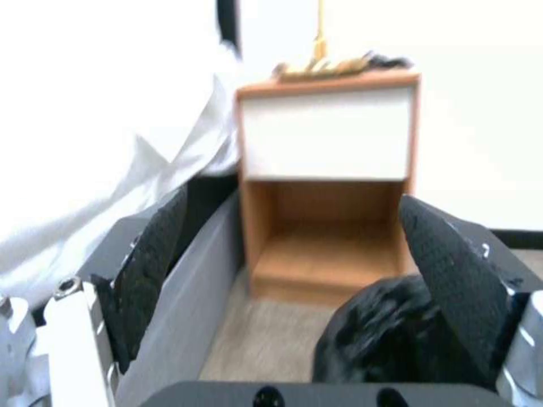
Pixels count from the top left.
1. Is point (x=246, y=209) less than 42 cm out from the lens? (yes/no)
No.
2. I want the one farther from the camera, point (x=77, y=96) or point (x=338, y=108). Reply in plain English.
Point (x=338, y=108) is deeper.
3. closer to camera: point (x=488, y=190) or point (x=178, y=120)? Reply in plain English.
The closer one is point (x=178, y=120).
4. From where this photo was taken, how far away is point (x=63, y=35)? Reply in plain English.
Roughly 26.6 cm.
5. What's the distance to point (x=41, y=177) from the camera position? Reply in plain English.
23.4 cm, roughly.
